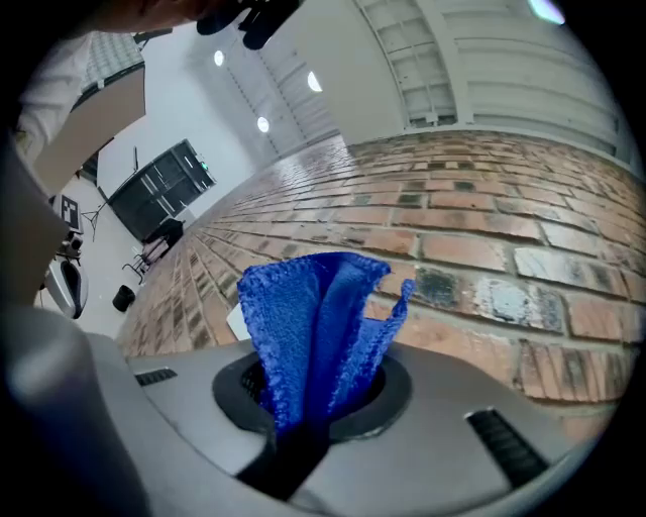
1. Now determine: the point at (x=431, y=338) or the point at (x=211, y=146), which is farther from the camera?
point at (x=211, y=146)
2. Now determine: the point at (x=451, y=235) or the point at (x=205, y=235), which is farther from the camera?
point at (x=205, y=235)
3. Now determine: the point at (x=210, y=134) or the point at (x=352, y=122), which is farther from the camera?
point at (x=210, y=134)
4. 41 centimeters — is the point at (x=337, y=161) closer than that to the camera? Yes or no?
No
